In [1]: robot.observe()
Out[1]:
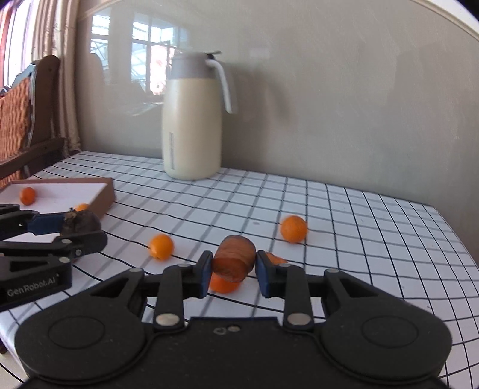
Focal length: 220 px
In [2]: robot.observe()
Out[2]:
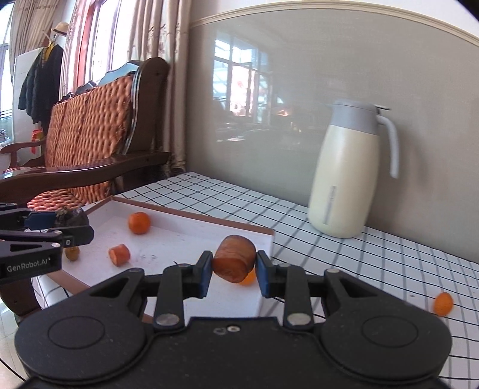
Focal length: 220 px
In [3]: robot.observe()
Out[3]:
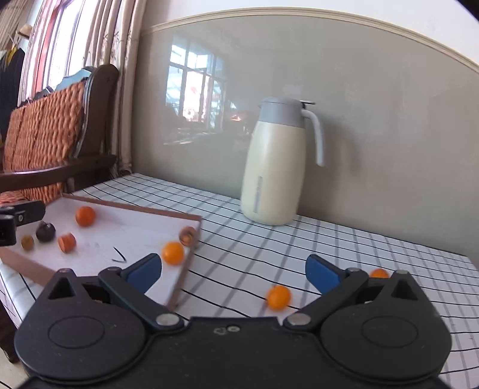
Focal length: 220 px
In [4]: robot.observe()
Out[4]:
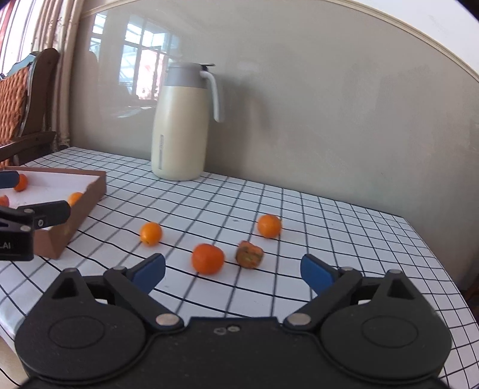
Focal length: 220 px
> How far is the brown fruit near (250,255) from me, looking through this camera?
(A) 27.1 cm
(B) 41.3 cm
(A)
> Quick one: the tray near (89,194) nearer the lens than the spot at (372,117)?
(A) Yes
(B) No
(A)
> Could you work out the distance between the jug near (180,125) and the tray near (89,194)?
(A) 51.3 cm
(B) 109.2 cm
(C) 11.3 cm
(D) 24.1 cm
(D)
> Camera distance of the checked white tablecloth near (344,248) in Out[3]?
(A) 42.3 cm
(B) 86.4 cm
(A)
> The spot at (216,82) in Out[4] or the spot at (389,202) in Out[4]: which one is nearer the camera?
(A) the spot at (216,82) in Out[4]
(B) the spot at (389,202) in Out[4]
(A)
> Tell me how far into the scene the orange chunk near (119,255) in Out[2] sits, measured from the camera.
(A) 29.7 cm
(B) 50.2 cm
(A)
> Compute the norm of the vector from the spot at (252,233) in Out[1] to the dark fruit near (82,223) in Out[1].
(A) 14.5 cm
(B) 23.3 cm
(B)
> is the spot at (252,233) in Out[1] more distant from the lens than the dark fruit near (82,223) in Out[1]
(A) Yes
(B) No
(A)
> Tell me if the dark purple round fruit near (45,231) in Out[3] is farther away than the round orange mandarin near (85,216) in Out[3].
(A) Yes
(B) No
(B)
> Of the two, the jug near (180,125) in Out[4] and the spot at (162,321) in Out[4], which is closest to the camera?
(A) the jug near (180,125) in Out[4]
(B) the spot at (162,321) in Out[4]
(B)
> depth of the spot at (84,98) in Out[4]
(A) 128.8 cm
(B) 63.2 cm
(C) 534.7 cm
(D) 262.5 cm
(B)
